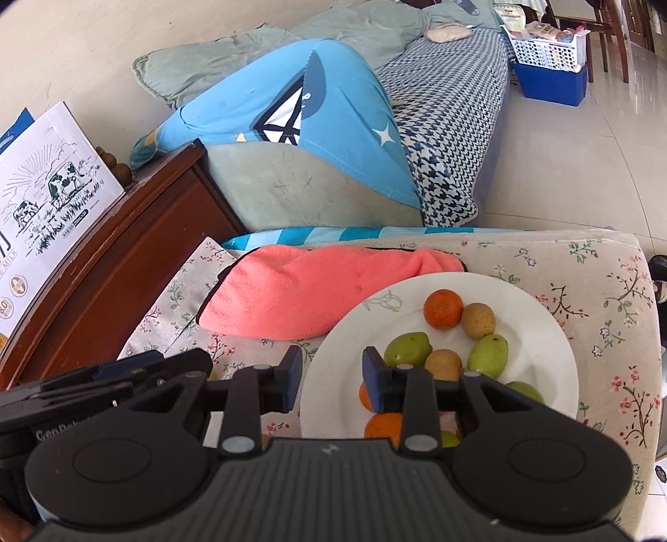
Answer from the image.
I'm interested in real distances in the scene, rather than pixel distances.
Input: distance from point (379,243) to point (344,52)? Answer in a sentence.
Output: The Euclidean distance from point (379,243) to point (344,52) measures 8.6 inches.
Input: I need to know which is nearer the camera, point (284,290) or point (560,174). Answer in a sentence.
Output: In the depth comparison of point (284,290) and point (560,174), the closer one is point (284,290).
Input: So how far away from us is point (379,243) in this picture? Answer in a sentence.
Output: Seen from the camera, point (379,243) lies at a depth of 14.1 inches.
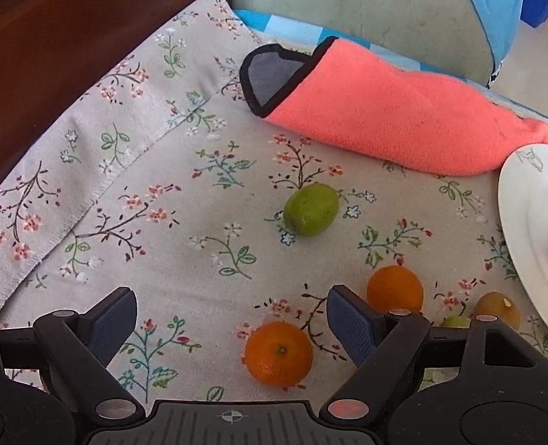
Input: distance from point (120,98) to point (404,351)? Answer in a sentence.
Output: The Euclidean distance from point (120,98) to point (404,351) measures 9.9 inches.
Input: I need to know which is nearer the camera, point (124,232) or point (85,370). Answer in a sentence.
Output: In the depth comparison of point (124,232) and point (85,370), the closer one is point (85,370).
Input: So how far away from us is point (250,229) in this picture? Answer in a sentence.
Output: Seen from the camera, point (250,229) lies at a depth of 9.4 inches.
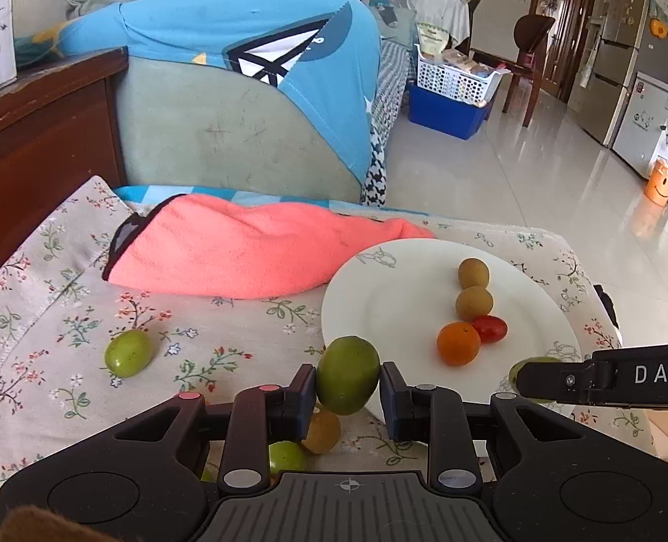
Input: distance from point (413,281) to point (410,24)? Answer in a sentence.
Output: The Euclidean distance from point (413,281) to point (410,24) measures 69.5 inches.
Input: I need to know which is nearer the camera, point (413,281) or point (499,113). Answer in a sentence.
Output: In the depth comparison of point (413,281) and point (499,113), the closer one is point (413,281).
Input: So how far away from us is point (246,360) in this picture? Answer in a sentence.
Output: Seen from the camera, point (246,360) lies at a depth of 9.4 inches.
